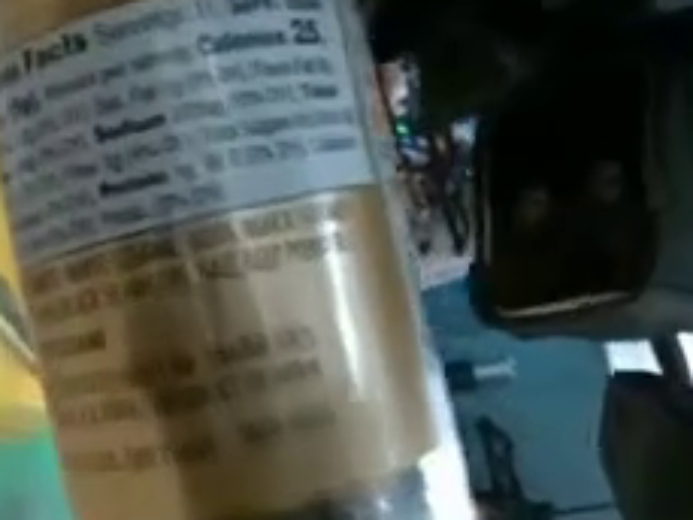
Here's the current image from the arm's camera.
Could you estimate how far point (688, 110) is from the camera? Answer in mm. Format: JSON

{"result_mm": 180}

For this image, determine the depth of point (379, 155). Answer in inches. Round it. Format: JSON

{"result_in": 5}

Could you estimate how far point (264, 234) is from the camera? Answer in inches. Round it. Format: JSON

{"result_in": 5}

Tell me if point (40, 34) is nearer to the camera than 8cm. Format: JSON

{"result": false}

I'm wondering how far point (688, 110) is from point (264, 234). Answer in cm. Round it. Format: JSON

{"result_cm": 9}

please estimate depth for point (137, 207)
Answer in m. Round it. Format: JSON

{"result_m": 0.12}

